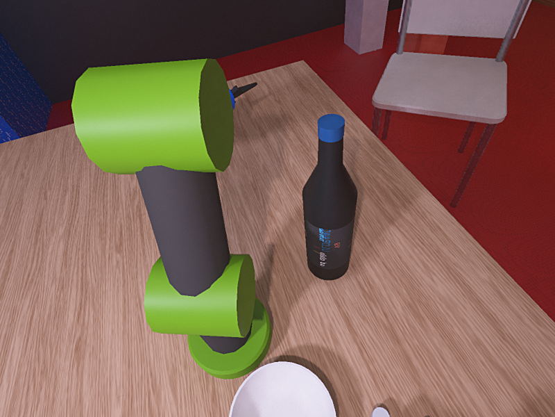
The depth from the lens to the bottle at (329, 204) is 40.6 cm.
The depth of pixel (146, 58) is 242.3 cm.
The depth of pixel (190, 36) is 242.4 cm.
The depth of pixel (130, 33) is 227.2 cm.
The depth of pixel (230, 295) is 33.8 cm.
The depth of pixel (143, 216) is 70.1 cm.
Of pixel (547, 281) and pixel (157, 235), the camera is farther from pixel (547, 281).
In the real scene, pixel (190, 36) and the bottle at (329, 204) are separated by 252.2 cm, point to point.
